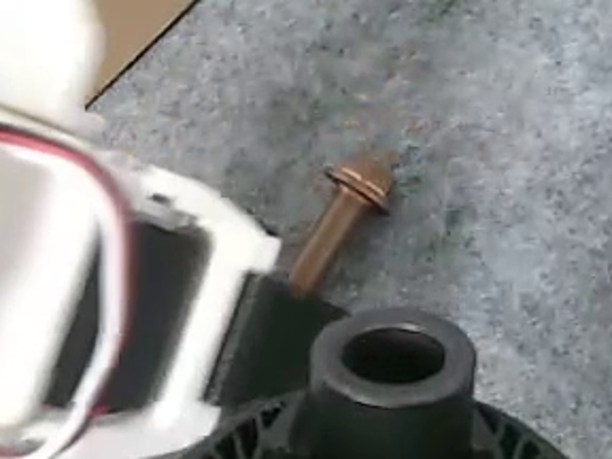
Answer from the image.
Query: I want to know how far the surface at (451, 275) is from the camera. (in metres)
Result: The camera is 0.243m from the surface at (451, 275).
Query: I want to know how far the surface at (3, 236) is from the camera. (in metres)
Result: The camera is 0.143m from the surface at (3, 236).
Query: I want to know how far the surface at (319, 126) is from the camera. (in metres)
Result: The camera is 0.280m from the surface at (319, 126).
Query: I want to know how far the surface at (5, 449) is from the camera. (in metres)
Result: The camera is 0.145m from the surface at (5, 449).
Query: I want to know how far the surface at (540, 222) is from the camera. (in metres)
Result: The camera is 0.238m from the surface at (540, 222).
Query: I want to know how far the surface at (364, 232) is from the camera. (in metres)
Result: The camera is 0.259m from the surface at (364, 232).
